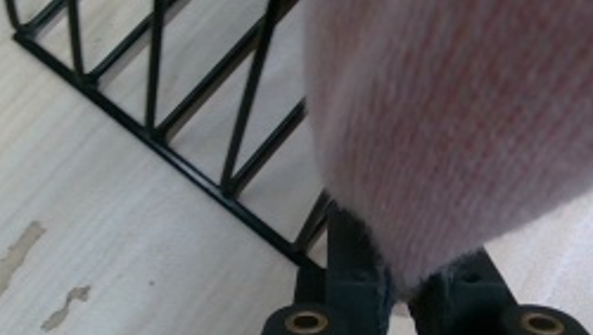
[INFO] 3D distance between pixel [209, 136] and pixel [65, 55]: 2.5 inches
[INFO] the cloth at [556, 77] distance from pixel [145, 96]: 6.4 inches
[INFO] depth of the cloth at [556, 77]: 2.1 inches
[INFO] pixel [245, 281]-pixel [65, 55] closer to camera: pixel [245, 281]
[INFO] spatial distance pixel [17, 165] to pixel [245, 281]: 3.5 inches
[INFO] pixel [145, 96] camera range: 7.7 inches
